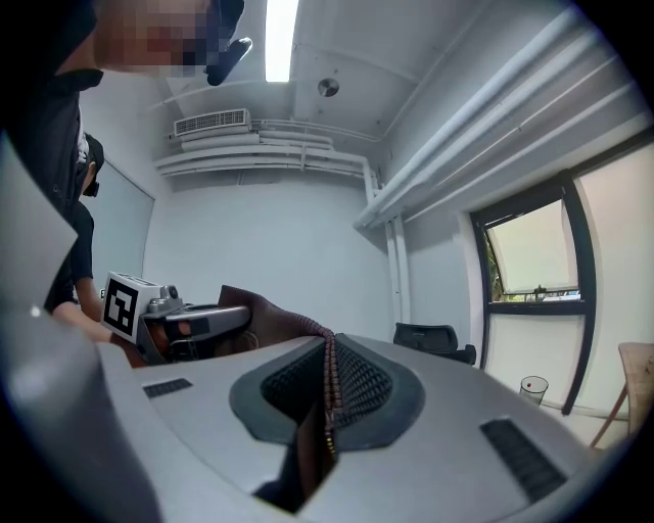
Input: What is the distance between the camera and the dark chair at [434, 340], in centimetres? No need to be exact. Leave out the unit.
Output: 61
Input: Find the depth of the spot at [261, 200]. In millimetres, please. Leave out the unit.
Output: 1890
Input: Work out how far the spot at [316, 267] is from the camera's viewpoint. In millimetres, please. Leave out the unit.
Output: 1914
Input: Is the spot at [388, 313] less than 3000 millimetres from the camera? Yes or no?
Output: Yes.
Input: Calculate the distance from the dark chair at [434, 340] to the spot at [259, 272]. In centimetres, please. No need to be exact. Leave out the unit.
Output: 179
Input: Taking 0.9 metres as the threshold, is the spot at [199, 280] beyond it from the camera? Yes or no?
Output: Yes.
